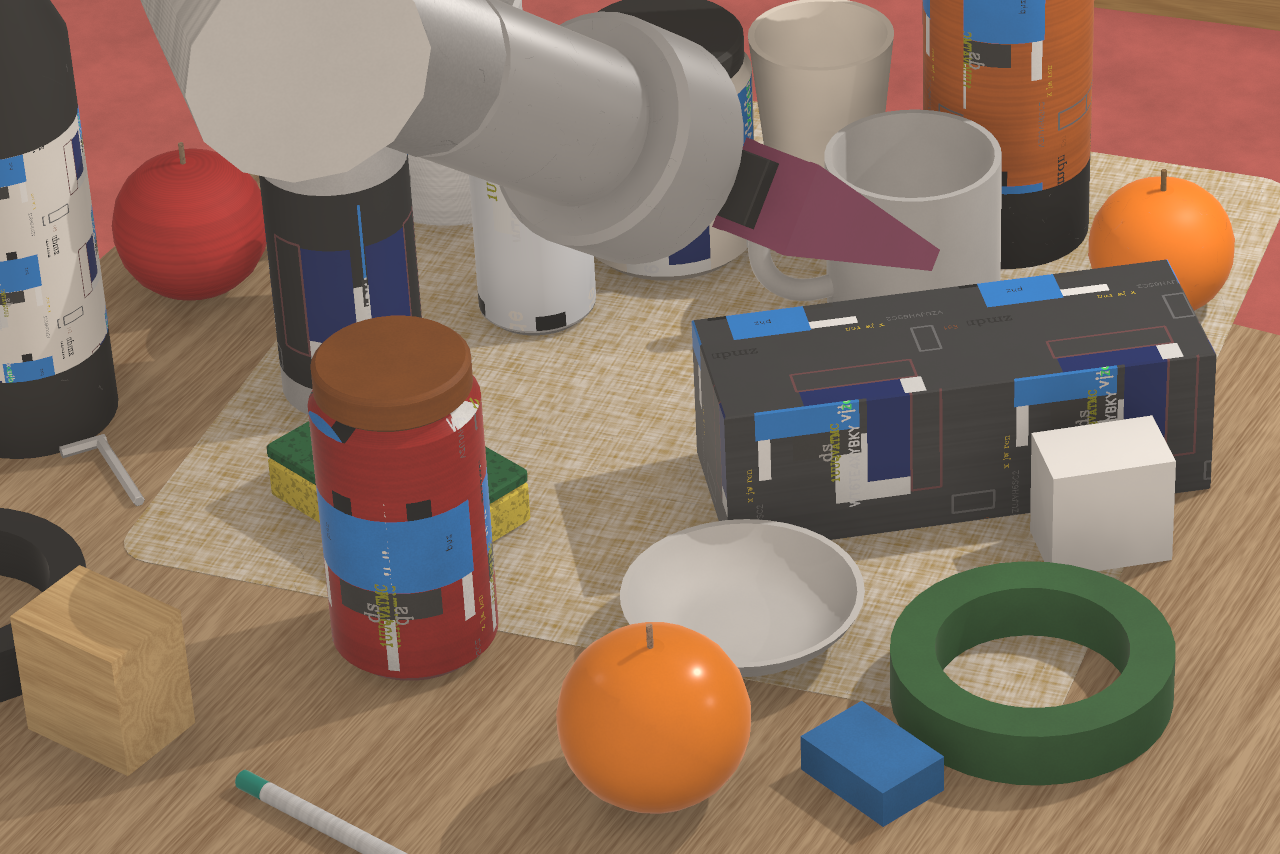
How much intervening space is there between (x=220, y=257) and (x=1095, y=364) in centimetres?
41.1

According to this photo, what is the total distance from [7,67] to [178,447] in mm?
197

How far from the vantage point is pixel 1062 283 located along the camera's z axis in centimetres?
175.3

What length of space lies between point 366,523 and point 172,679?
99 mm

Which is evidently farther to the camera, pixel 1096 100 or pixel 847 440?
pixel 1096 100

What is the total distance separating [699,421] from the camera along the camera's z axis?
1760 mm

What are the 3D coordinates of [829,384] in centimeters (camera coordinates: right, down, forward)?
(7.7, -1.7, 169.9)

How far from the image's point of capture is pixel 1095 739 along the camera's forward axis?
1584 mm

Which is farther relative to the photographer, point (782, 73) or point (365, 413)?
point (782, 73)

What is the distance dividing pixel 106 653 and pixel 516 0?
451 millimetres

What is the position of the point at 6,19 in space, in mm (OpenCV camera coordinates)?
(-258, -166, 1694)

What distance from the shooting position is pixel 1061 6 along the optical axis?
5.971 feet

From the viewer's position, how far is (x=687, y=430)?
179.6 cm

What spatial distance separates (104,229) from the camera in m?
3.155

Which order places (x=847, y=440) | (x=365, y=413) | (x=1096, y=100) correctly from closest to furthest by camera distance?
(x=365, y=413) → (x=847, y=440) → (x=1096, y=100)

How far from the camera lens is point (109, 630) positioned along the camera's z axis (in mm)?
1605

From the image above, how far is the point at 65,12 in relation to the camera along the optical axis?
343.6cm
